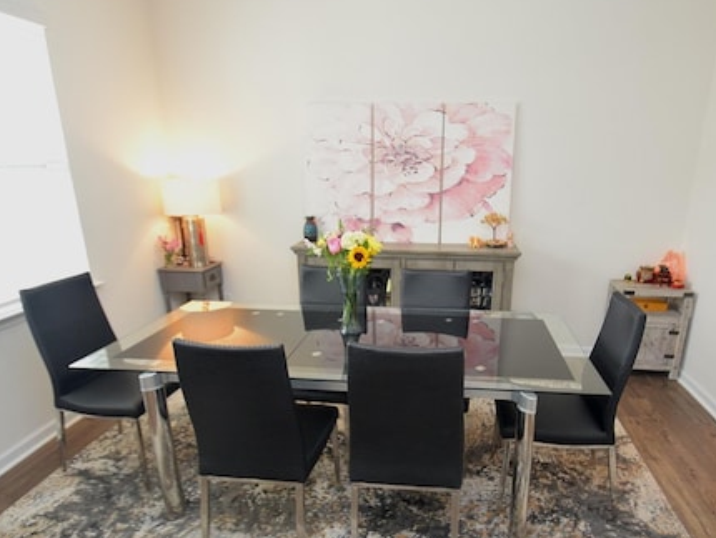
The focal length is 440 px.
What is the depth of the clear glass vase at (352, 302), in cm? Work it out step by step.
Edge pixels: (355, 273), (354, 342)
True size ≈ 32.7 cm
Size in pixels = √((355 − 354)² + (342 − 273)²) = 69 px
Depth = focal length × true size / size in pixels = 440 × 32.7 / 69 = 208.5 cm
